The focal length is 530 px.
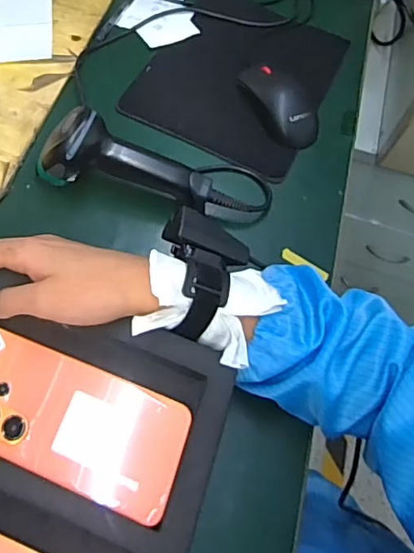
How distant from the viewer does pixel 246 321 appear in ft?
1.373

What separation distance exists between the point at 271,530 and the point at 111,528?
5.07 inches

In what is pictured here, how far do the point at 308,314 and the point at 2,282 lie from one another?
0.236m

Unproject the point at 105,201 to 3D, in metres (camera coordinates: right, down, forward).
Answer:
(-0.105, -0.080, 0.527)

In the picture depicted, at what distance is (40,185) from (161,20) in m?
0.281

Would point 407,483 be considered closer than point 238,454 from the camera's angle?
Yes

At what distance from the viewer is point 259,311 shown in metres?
0.410

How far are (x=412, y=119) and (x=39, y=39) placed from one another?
18.65 inches

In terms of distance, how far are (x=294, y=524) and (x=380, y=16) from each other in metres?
0.789

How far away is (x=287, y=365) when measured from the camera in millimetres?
418

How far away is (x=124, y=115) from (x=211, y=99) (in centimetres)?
10.3

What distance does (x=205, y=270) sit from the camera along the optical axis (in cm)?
40.9

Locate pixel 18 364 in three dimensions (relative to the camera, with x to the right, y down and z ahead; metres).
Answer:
(-0.142, 0.062, 0.398)

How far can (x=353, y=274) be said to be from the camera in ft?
3.773

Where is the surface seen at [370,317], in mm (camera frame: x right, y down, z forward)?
(121, 25, 437)

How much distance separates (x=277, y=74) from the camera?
59.1cm

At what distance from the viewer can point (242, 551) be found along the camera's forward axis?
0.429m

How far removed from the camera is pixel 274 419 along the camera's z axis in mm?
458

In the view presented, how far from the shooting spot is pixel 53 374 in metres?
0.398
